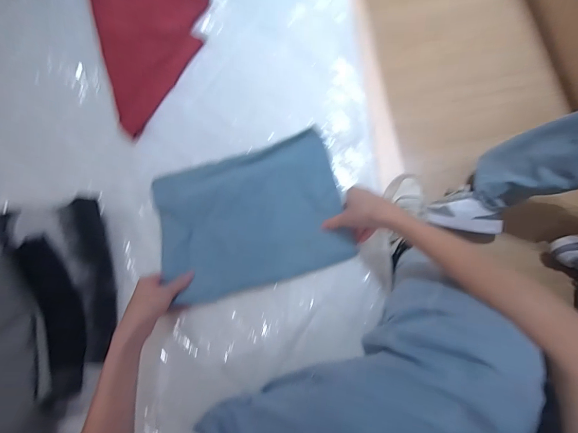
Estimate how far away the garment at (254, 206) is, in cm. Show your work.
Edge pixels: (161, 247), (340, 191)
Real span ≈ 32.2 cm
Span in the image = sqrt((340 - 161)^2 + (247 - 191)^2) = 188 px
Focal length ≈ 320 px
Distance from the camera = focal length * real span / span in the image = 320 * 32.2 / 188 = 54.8 cm
